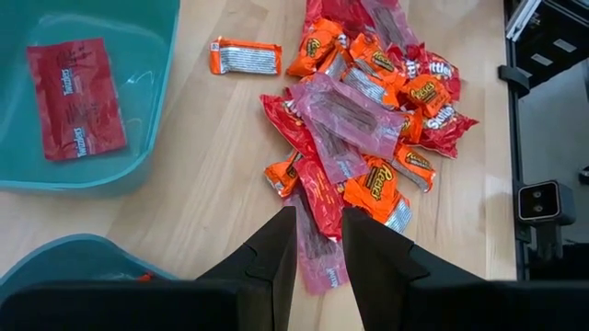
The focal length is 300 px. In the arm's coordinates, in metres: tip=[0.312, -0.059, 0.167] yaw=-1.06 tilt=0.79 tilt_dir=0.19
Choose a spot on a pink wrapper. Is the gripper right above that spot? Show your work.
Pink wrapper: at (336, 106)
Spot straight below the gripper: (249, 261)
Error right in the picture ≈ 0.076 m
Error up in the picture ≈ 0.154 m
Picture right, in the arm's axes = (cos(yaw), sin(yaw)) = (cos(-1.06), sin(-1.06)) = (0.489, -0.872)
Picture up, in the arm's axes = (-sin(yaw), cos(yaw)) = (0.872, 0.489)
Move = error right · picture right + error up · picture up = 0.076 · (0.489, -0.872) + 0.154 · (0.872, 0.489) = (0.171, 0.009) m
Goal = tip + move = (0.312, -0.059) + (0.171, 0.009) = (0.483, -0.050) m
Length of the move = √(0.171² + 0.009²) = 0.171 m
Lined up (within 0.02 m)? 0.171 ≥ 0.02, so no
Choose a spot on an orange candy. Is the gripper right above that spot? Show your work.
Orange candy: at (426, 92)
Spot straight below the gripper: (249, 261)
Error right in the picture ≈ 0.197 m
Error up in the picture ≈ 0.199 m
Picture right, in the arm's axes = (cos(yaw), sin(yaw)) = (cos(-1.06), sin(-1.06)) = (0.489, -0.872)
Picture up, in the arm's axes = (-sin(yaw), cos(yaw)) = (0.872, 0.489)
Move = error right · picture right + error up · picture up = 0.197 · (0.489, -0.872) + 0.199 · (0.872, 0.489) = (0.270, -0.074) m
Goal = tip + move = (0.312, -0.059) + (0.270, -0.074) = (0.582, -0.133) m
Length of the move = √(0.270² + (-0.074)²) = 0.280 m
Lined up (within 0.02 m)? 0.280 ≥ 0.02, so no
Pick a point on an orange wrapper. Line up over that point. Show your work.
Orange wrapper: at (242, 56)
Spot straight below the gripper: (249, 261)
Error right in the picture ≈ -0.024 m
Error up in the picture ≈ 0.205 m
Picture right, in the arm's axes = (cos(yaw), sin(yaw)) = (cos(-1.06), sin(-1.06)) = (0.489, -0.872)
Picture up, in the arm's axes = (-sin(yaw), cos(yaw)) = (0.872, 0.489)
Move = error right · picture right + error up · picture up = -0.024 · (0.489, -0.872) + 0.205 · (0.872, 0.489) = (0.167, 0.121) m
Goal = tip + move = (0.312, -0.059) + (0.167, 0.121) = (0.479, 0.062) m
Length of the move = √(0.167² + 0.121²) = 0.206 m
Lined up already (within 0.02 m)? 0.206 ≥ 0.02, so no
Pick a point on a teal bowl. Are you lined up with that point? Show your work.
Teal bowl: at (135, 23)
Spot straight below the gripper: (249, 261)
Error right in the picture ≈ -0.131 m
Error up in the picture ≈ 0.222 m
Picture right, in the arm's axes = (cos(yaw), sin(yaw)) = (cos(-1.06), sin(-1.06)) = (0.489, -0.872)
Picture up, in the arm's axes = (-sin(yaw), cos(yaw)) = (0.872, 0.489)
Move = error right · picture right + error up · picture up = -0.131 · (0.489, -0.872) + 0.222 · (0.872, 0.489) = (0.130, 0.223) m
Goal = tip + move = (0.312, -0.059) + (0.130, 0.223) = (0.442, 0.164) m
Length of the move = √(0.130² + 0.223²) = 0.258 m
Lined up (within 0.02 m)? 0.258 ≥ 0.02, so no
